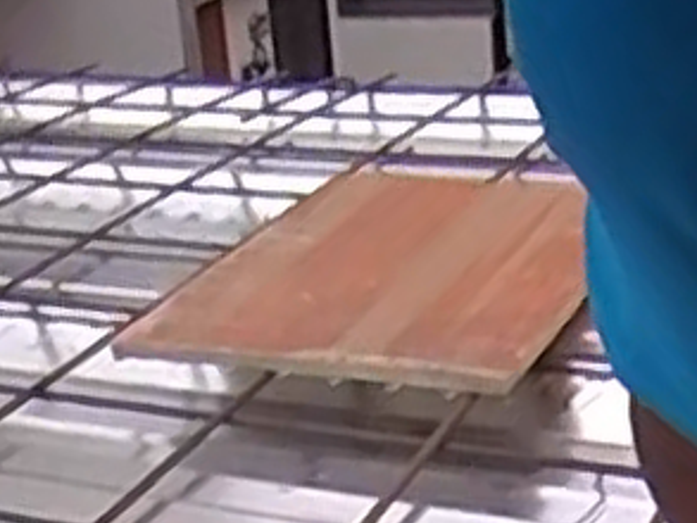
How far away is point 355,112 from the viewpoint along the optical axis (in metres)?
1.883

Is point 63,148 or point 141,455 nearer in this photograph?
point 141,455

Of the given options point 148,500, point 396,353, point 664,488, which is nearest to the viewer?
point 664,488

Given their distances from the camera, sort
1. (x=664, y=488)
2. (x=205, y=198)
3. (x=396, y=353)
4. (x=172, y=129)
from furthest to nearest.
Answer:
1. (x=172, y=129)
2. (x=205, y=198)
3. (x=396, y=353)
4. (x=664, y=488)

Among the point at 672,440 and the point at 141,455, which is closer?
the point at 672,440

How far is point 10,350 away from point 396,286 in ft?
1.216

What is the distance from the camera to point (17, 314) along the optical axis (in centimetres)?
127.7

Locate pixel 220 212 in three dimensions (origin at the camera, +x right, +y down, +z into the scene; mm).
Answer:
(-143, -54, 1652)

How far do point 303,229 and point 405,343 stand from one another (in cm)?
29.1

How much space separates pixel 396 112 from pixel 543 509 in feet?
3.199

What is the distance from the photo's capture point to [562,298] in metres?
1.084

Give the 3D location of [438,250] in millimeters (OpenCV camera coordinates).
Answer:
(74, -9, 1208)

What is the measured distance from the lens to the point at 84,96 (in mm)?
2036

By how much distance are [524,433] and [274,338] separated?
198 millimetres

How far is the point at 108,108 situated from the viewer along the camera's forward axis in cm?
197.4

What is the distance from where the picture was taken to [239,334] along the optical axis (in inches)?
42.88

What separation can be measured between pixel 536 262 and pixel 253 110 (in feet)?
2.431

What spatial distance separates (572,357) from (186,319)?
0.290m

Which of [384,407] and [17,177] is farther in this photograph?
[17,177]

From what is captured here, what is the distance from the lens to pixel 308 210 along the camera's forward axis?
53.32 inches

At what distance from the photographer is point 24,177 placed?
1655 millimetres

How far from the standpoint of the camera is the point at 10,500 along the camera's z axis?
40.17 inches

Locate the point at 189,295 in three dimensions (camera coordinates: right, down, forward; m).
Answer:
(-0.125, 0.027, 1.163)
